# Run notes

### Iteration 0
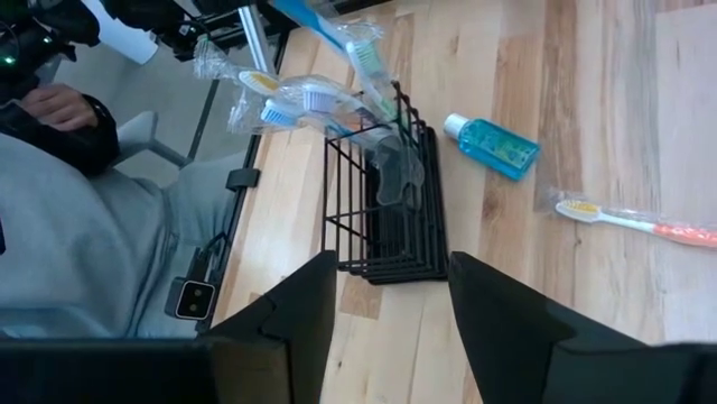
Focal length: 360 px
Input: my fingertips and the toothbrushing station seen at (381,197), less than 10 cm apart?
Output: no

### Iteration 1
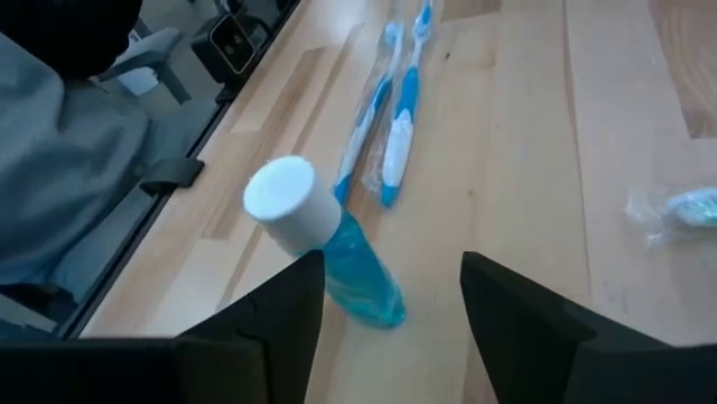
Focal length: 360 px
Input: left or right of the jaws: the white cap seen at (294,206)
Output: left
